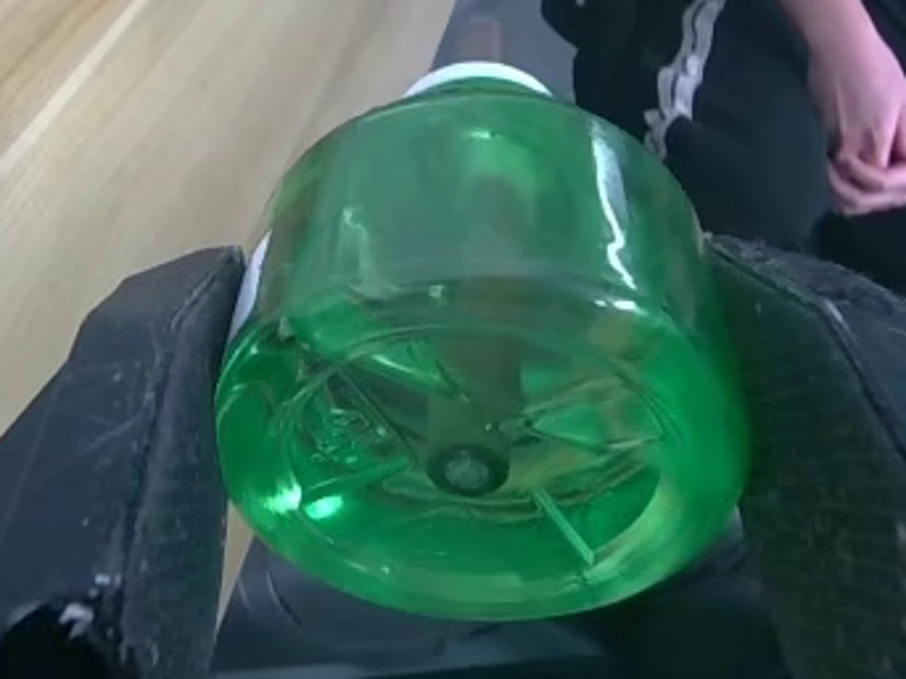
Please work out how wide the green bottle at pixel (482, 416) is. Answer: Looks like 1.7 inches.
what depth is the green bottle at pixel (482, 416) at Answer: I'd estimate 3.4 inches.
